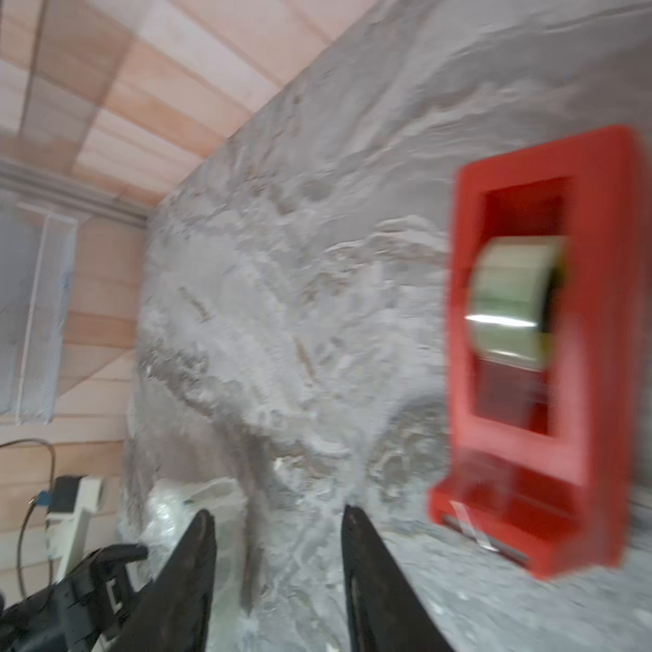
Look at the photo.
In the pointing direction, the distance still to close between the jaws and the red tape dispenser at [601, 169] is 7 centimetres.
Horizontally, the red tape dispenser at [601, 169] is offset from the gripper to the right.
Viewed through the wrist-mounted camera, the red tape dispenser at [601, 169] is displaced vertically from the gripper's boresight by 8 centimetres up.
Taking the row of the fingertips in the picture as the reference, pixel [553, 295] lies above it.
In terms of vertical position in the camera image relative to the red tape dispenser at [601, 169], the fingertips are further down.
